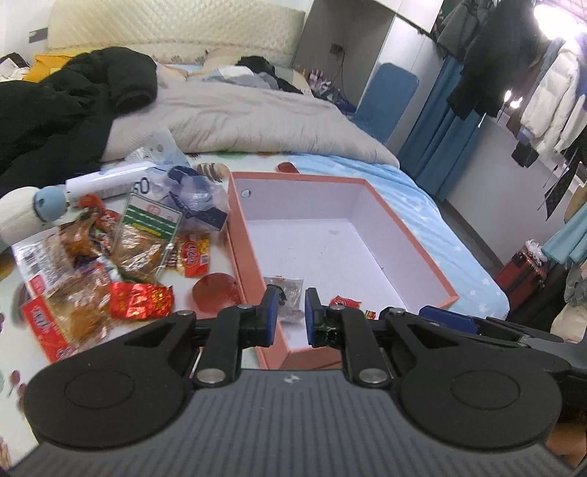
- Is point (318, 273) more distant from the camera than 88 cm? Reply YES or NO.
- NO
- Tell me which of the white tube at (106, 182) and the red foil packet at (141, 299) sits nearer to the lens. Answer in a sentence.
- Between the red foil packet at (141, 299) and the white tube at (106, 182), the nearer to the camera turns out to be the red foil packet.
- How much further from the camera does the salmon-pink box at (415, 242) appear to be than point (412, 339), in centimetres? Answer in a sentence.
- The salmon-pink box at (415, 242) sits deeper in the scene than point (412, 339), by 38.9 cm.
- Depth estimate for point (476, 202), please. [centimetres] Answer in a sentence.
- The range from the camera to point (476, 202) is 195.0 cm.
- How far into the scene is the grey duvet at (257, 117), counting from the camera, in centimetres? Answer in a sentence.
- The grey duvet at (257, 117) sits 80.9 cm from the camera.
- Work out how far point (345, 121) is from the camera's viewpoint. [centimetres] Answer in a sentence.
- The distance between the lens and point (345, 121) is 105.4 cm.
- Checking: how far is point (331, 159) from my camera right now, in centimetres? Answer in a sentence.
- The image puts point (331, 159) at a depth of 86.5 cm.
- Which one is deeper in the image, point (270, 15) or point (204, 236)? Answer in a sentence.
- Out of point (204, 236) and point (270, 15), the one further from the camera is point (270, 15).
